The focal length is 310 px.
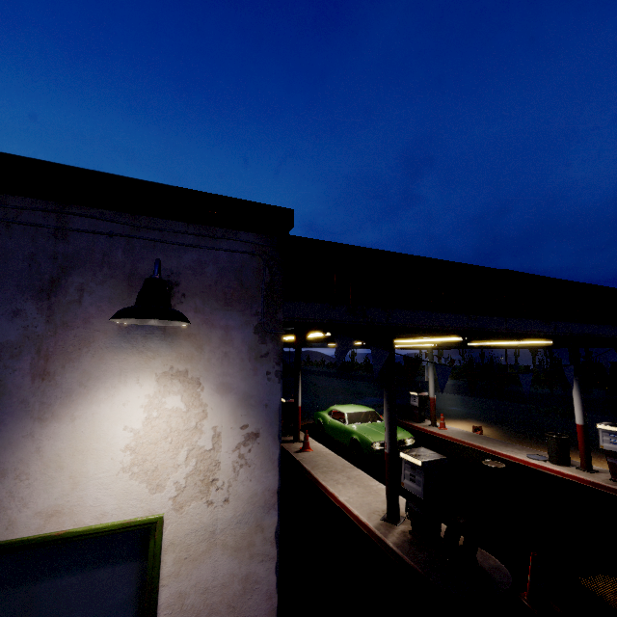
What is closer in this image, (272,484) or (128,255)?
(128,255)

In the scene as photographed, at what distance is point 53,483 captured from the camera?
6.74ft

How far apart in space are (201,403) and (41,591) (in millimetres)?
1462

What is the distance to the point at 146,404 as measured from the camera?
2318mm

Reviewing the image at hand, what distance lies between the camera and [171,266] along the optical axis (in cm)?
251

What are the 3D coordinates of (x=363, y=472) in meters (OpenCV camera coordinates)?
(1.65, 4.90, 9.20)

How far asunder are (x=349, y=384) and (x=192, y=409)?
124 ft

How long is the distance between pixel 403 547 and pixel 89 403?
608 centimetres

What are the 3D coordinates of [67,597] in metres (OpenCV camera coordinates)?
(-1.60, 1.92, 2.05)

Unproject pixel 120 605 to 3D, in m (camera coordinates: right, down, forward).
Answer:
(-1.31, 2.07, 2.15)

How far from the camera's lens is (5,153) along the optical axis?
6.94 ft

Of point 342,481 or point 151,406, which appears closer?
point 151,406

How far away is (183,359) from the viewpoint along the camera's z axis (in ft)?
8.06

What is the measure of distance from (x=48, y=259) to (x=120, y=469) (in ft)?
5.19

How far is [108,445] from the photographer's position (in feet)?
7.20

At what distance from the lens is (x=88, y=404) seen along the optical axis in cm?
218

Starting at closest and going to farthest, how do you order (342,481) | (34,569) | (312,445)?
(34,569)
(342,481)
(312,445)

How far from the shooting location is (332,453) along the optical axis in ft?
35.9

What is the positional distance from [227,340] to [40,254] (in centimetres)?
144

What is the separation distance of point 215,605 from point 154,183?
10.8ft

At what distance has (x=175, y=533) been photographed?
229cm

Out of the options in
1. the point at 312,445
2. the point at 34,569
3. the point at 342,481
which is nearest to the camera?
the point at 34,569

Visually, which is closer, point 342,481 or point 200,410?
point 200,410
